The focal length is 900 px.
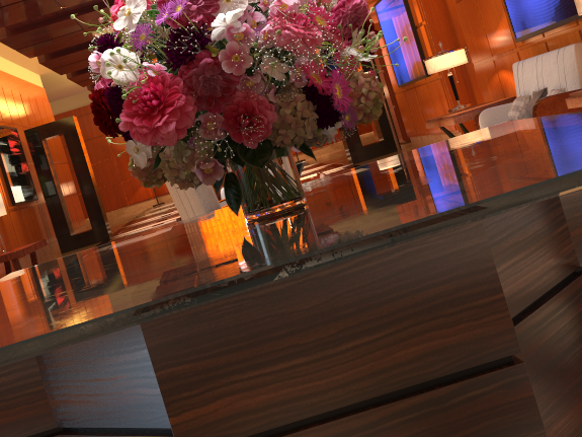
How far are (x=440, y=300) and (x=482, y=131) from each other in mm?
1424

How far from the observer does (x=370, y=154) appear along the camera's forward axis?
1753cm

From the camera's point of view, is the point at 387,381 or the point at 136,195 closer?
the point at 387,381

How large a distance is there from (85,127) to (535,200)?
2821 centimetres

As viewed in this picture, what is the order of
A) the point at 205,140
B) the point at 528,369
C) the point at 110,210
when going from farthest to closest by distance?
the point at 110,210
the point at 205,140
the point at 528,369

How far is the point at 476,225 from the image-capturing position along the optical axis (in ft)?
4.36

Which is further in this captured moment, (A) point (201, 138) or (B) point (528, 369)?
(A) point (201, 138)

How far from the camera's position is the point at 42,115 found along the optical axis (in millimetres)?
20359

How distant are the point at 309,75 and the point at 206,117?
0.22 meters

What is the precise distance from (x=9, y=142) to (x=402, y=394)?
15.6 meters

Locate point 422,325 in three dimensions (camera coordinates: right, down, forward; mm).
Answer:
(189, 154, 1333)

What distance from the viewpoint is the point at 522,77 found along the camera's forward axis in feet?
28.9

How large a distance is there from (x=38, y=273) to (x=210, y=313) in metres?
1.14

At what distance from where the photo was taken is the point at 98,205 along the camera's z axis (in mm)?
17147

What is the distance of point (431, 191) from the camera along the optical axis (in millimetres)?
1466

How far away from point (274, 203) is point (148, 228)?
49.8 feet

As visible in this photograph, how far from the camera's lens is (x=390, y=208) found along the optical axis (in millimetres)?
1399

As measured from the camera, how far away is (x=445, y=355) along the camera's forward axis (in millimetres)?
1339

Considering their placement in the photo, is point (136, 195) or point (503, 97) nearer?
point (503, 97)

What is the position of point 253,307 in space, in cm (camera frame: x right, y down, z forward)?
(-5, 13, 131)

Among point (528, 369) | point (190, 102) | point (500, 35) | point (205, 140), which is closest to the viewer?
point (528, 369)

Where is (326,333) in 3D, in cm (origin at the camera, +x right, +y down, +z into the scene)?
(5, 17, 132)

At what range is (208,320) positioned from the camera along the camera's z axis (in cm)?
131
